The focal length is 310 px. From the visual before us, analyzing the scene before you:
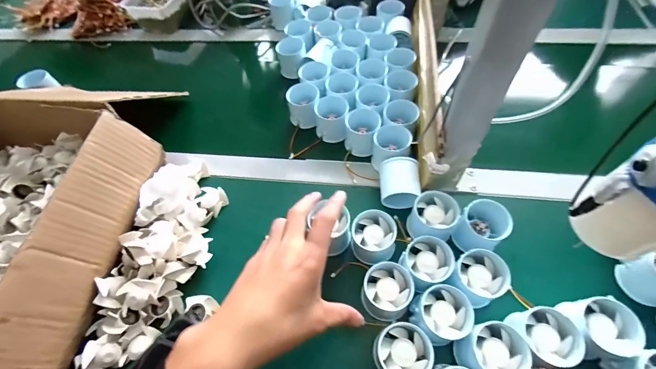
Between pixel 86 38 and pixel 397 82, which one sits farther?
pixel 86 38

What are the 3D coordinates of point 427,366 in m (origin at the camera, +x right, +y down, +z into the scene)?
(0.095, 0.173, 0.291)

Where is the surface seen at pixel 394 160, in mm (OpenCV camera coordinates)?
(88, -32, 407)

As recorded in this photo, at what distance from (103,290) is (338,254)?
0.271 metres

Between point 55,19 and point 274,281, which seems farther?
point 55,19

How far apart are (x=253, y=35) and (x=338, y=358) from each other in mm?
672

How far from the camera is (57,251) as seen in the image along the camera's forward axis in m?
0.325

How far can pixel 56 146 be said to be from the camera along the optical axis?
447 mm

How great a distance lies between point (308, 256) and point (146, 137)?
306 millimetres

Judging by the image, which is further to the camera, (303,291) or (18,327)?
(18,327)

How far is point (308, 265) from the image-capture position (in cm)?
26.7

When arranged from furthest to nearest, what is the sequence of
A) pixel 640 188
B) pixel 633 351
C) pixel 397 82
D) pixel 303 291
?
pixel 397 82, pixel 633 351, pixel 303 291, pixel 640 188

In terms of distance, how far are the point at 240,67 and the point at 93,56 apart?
46.4cm

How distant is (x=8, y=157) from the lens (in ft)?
1.496

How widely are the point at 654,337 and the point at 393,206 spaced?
0.312 m

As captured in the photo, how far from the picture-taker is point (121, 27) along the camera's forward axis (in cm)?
72.8

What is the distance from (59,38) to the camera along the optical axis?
0.800 metres

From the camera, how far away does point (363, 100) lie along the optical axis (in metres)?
0.495

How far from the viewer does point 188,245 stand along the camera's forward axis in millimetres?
388

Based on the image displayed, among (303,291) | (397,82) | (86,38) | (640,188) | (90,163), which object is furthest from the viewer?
(86,38)

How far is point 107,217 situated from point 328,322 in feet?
0.949

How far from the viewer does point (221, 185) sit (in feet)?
1.512

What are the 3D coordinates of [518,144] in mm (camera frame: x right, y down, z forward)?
(596, -125, 963)
